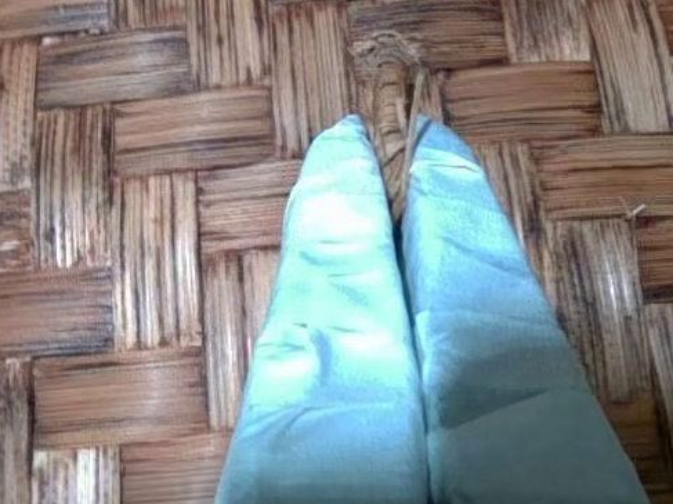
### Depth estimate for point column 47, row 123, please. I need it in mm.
Approximately 168 millimeters.

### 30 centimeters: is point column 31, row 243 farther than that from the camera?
No.

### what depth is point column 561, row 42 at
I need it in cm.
Approximately 16.9 centimeters.

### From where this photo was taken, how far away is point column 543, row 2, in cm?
Approximately 17.1 centimeters.

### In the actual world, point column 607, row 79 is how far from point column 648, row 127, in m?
Approximately 0.012 meters.

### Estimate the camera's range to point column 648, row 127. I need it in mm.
Approximately 163 millimeters.

